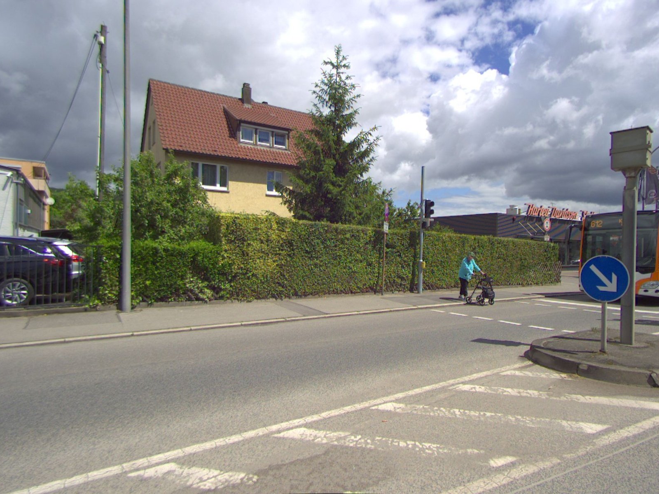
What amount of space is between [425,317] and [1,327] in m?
8.06

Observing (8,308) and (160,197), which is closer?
(8,308)

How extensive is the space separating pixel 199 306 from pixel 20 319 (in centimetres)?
329

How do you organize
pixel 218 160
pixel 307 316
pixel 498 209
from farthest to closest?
pixel 498 209, pixel 218 160, pixel 307 316

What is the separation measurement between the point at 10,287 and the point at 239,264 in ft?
15.9

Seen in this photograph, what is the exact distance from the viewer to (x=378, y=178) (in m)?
18.3

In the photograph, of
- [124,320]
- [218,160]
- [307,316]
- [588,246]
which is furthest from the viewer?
[218,160]

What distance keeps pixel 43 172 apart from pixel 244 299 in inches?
2202

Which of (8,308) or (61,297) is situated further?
(61,297)

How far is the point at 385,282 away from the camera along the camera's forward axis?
532 inches

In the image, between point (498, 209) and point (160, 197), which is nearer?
point (160, 197)

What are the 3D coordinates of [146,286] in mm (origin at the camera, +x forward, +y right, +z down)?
(9360, -4185, 870)

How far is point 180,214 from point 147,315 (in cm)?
320

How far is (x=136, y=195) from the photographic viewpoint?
9637 mm

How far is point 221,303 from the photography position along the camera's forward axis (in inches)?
389

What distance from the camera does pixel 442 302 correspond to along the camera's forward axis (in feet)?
38.3

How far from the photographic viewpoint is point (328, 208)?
16097mm

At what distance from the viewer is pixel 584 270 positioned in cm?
548

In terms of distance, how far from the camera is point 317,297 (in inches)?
447

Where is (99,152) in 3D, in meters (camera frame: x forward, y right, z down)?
(10.14, -5.67, -2.25)

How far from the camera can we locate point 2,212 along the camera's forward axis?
79.6 ft

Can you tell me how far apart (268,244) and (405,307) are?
13.1 feet

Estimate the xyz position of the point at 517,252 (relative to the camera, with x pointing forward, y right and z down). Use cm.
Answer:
(1767, 826, 22)
